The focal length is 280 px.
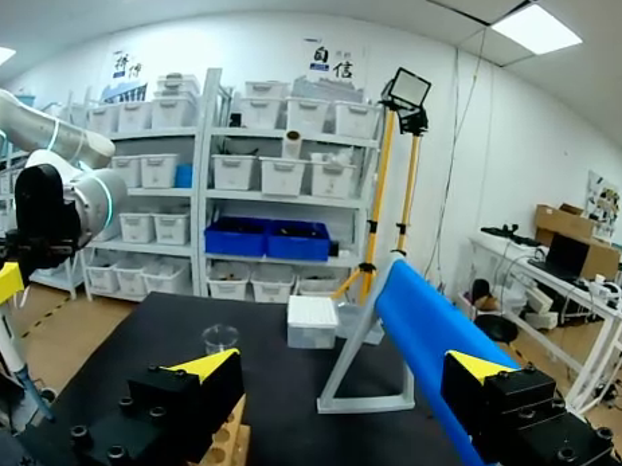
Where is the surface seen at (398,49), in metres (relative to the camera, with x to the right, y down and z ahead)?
(0.733, -1.708, 2.112)

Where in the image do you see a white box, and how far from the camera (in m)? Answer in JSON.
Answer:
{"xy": [313, 321], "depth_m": 0.564}

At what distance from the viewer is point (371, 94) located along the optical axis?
7.242 ft

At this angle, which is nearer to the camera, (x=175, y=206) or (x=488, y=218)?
(x=175, y=206)

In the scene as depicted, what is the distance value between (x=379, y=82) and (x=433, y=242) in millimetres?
1549

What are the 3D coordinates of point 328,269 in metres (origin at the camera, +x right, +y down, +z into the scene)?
(0.145, 0.303, 2.366)

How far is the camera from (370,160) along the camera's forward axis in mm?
2129

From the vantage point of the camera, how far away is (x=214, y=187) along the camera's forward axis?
1917 mm

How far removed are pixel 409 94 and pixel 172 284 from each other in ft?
6.706

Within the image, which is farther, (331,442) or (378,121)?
(378,121)

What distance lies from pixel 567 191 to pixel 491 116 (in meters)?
1.551

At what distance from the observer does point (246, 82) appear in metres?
1.748

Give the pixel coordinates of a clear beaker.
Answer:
[220,336]

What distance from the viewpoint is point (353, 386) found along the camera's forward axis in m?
0.456

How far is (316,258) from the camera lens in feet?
6.199

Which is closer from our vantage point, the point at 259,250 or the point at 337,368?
the point at 337,368

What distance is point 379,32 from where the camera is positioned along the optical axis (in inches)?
81.61

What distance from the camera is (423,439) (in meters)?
0.320

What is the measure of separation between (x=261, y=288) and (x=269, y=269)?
10.83 inches
